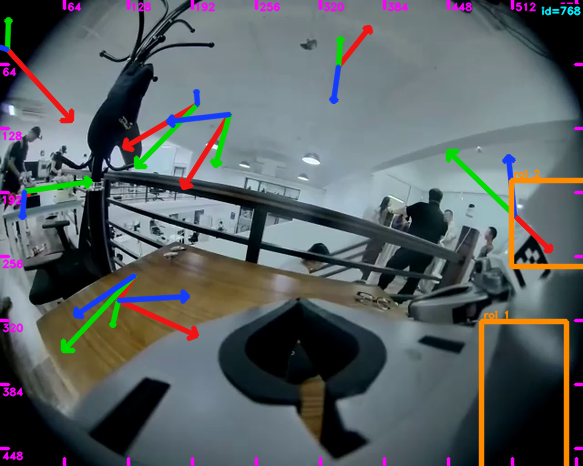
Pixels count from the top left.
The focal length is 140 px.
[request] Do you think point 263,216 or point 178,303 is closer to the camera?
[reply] point 178,303
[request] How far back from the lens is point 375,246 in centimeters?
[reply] 211.9
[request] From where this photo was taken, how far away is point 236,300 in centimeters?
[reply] 33.4
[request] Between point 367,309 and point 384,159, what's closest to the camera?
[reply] point 367,309
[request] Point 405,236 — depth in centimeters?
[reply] 62.3
